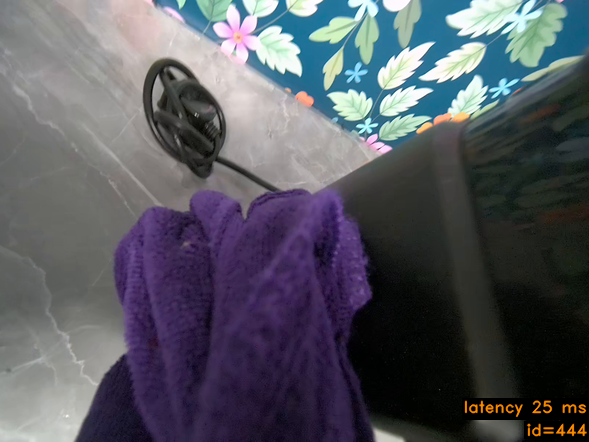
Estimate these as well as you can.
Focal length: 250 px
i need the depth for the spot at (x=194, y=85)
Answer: The spot at (x=194, y=85) lies at roughly 20.5 cm from the camera.
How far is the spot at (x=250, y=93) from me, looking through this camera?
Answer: The range from the camera to the spot at (x=250, y=93) is 30.9 cm.
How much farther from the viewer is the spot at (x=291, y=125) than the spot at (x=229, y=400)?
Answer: The spot at (x=291, y=125) is more remote from the camera than the spot at (x=229, y=400) by 28.9 cm.
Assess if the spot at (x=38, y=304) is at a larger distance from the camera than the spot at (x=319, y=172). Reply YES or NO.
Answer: NO.
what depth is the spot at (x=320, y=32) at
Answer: Looking through the camera, the spot at (x=320, y=32) is about 32.7 cm away.
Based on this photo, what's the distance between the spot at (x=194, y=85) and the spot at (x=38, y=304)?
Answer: The real-world distance between the spot at (x=194, y=85) and the spot at (x=38, y=304) is approximately 18.8 cm.
